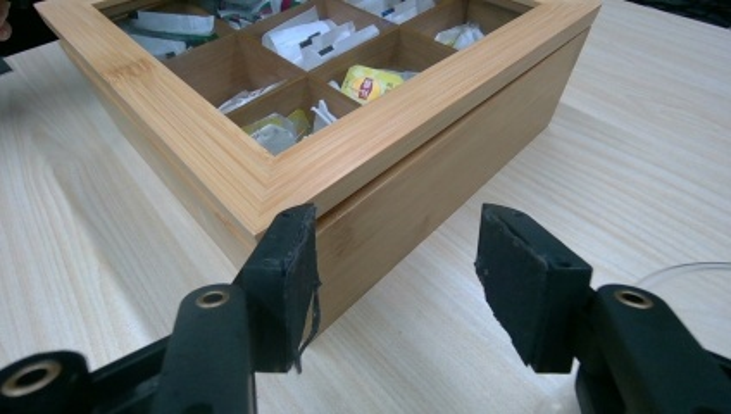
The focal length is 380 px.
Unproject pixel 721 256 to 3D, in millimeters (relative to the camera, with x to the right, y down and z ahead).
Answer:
(194, 27, 202)

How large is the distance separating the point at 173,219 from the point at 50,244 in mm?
72

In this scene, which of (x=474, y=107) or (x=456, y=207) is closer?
(x=474, y=107)

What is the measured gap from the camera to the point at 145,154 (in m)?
0.23

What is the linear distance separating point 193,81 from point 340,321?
163mm

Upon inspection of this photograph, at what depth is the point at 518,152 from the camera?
0.843ft

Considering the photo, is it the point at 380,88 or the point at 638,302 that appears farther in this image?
the point at 380,88

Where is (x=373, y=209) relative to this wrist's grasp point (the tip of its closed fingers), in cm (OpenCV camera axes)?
(-0.5, -0.5, 3.9)

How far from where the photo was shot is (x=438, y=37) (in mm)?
236

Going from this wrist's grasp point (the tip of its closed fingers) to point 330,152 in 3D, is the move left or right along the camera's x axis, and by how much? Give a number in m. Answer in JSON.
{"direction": "left", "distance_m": 0.021}

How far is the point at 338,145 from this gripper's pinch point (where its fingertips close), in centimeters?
3.9

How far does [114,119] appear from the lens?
274 millimetres

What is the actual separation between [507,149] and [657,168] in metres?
0.10

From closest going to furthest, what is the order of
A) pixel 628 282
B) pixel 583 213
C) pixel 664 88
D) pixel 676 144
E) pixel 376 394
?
pixel 376 394 → pixel 628 282 → pixel 583 213 → pixel 676 144 → pixel 664 88

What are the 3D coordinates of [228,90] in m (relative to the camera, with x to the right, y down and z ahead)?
(-0.087, -0.074, 0.240)

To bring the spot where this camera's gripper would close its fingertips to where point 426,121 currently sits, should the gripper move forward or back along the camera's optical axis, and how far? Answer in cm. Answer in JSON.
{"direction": "forward", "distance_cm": 2.9}

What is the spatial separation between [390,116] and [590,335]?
100 mm

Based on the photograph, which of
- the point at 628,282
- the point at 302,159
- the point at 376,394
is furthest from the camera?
the point at 628,282

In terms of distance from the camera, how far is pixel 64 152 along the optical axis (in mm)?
276

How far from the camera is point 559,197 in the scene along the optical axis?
0.762ft

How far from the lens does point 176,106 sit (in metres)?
0.15

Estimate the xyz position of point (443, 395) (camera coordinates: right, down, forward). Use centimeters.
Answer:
(3.5, 8.3, 16.4)

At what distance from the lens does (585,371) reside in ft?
0.22

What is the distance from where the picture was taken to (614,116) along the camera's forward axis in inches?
11.04

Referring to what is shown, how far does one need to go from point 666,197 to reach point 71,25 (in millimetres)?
353

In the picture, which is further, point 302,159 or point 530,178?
point 530,178

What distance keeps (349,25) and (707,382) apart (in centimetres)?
24.8
